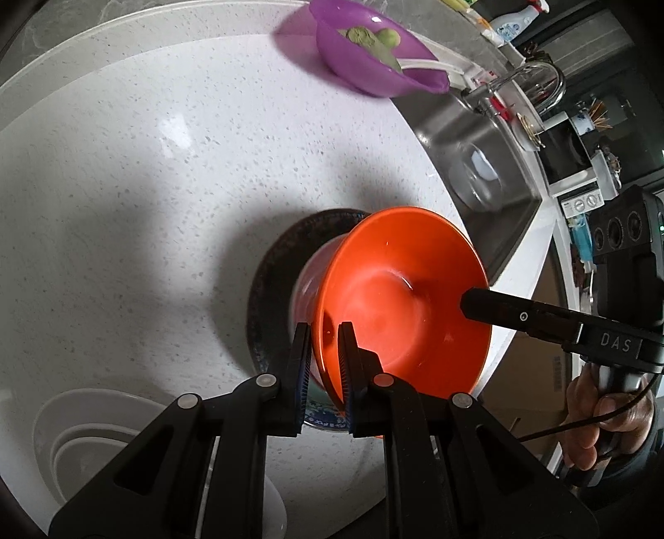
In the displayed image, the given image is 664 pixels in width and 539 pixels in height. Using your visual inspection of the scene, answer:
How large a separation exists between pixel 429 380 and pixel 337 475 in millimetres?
99

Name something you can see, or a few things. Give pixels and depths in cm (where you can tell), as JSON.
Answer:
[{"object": "orange bowl", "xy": [404, 299], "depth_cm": 16.2}, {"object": "dark-rimmed plate", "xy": [265, 290], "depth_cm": 14.6}, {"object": "tap", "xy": [557, 74]}, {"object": "white counter", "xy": [124, 186], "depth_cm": 12.2}]

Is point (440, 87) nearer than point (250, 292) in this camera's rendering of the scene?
No

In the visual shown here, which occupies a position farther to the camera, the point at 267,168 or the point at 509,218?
the point at 509,218

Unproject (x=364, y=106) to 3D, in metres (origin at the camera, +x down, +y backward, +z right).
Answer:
(-0.179, -0.234, 0.041)

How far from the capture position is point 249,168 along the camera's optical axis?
16.4 cm

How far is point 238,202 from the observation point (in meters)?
0.157

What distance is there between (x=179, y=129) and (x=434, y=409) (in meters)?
0.220

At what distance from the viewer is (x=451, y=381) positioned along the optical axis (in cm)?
13.2

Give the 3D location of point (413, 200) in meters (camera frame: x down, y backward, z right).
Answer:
(-0.069, -0.229, 0.082)

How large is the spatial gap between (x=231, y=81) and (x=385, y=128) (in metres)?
0.162

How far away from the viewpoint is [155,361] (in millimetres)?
116

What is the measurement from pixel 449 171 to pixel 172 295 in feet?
2.749

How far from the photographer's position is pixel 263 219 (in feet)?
0.533

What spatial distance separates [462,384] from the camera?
0.126 metres

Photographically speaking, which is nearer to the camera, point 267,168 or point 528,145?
point 267,168

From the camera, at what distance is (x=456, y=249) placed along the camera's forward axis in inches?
5.50

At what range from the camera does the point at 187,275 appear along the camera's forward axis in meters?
0.135
